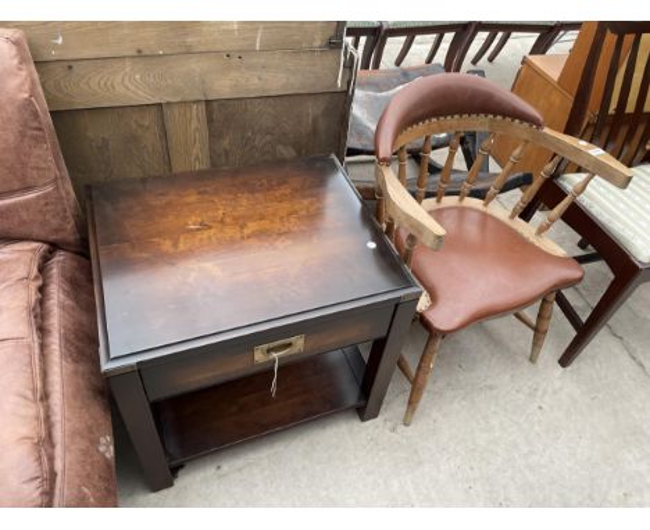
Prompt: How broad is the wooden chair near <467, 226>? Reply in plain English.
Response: The real-world width of the wooden chair near <467, 226> is close to 0.56 metres.

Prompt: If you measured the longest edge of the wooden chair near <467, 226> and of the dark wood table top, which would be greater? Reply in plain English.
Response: When sizing up the wooden chair near <467, 226> and the dark wood table top, the larger one is the wooden chair.

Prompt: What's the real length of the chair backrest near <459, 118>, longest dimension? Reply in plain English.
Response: The span of the chair backrest near <459, 118> along its longest direction is 0.56 metres.

